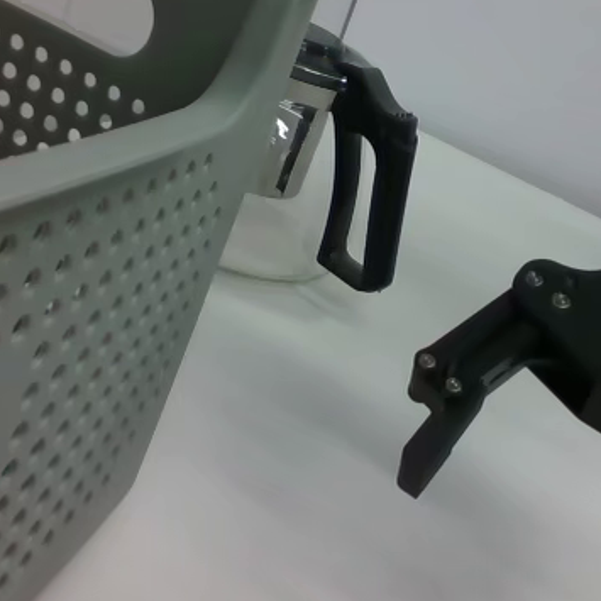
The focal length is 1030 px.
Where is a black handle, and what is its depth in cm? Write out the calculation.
Location: (368, 112)
Endpoints: (359, 290), (379, 72)
Apparent size = √((379 - 359)² + (290 - 72)²) = 219 px
Real size ≈ 10.8 cm
Depth = focal length · real size / apparent size = 1030 · 10.8 / 219 = 50.8 cm
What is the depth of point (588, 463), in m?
0.488
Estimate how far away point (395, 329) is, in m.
0.542
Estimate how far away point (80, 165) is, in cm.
17.8
